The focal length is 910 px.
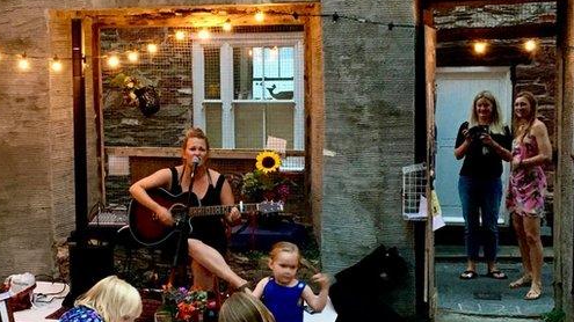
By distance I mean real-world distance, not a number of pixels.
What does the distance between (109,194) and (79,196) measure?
173 cm

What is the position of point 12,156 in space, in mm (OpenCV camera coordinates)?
(-2395, -41, 7753)

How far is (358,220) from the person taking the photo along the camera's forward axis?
759cm

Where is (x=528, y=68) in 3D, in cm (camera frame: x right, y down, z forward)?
(279, -106, 1094)

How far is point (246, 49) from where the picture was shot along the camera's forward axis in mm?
9856

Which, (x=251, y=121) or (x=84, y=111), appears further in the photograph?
(x=251, y=121)

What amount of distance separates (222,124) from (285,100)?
29.9 inches

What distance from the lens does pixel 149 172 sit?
371 inches

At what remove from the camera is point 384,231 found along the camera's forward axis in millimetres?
7566

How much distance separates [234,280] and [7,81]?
9.19 ft

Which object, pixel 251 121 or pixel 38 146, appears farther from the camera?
pixel 251 121

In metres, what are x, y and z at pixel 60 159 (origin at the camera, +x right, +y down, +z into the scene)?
(-2.00, -0.02, 7.90)

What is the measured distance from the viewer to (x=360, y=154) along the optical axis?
7.56 meters

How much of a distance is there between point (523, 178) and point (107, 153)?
4.32m

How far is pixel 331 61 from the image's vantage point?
7.54 meters

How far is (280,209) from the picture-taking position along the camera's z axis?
7.14 metres

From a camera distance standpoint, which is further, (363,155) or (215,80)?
(215,80)

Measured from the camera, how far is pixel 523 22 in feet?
34.9

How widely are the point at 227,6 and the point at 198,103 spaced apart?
242cm

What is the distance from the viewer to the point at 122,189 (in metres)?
9.74

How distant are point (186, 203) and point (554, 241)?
10.7 ft
